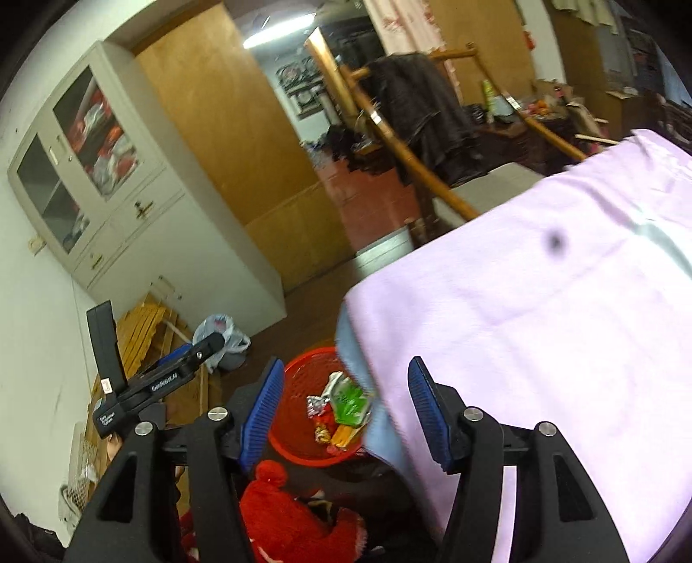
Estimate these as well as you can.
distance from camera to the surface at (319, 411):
0.463 metres
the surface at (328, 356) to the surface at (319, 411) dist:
0.109 metres
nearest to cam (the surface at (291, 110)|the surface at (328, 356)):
the surface at (328, 356)
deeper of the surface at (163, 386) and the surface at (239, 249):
the surface at (239, 249)
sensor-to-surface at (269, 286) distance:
1.290 metres
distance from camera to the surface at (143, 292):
0.995 metres
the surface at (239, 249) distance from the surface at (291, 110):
3.612 metres
